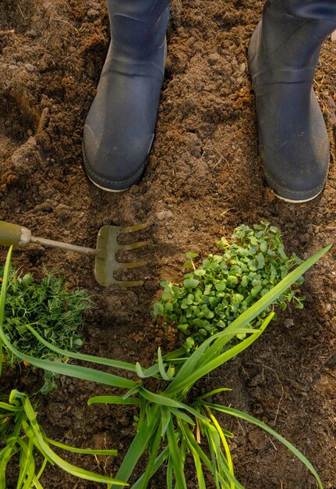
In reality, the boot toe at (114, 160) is 106 mm wide.
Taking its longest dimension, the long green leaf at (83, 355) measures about 160 mm.
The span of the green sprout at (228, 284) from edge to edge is 133 mm.
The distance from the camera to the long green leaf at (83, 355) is 877 mm.
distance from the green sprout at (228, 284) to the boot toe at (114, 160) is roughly 295 mm
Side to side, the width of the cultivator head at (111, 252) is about 103 mm.
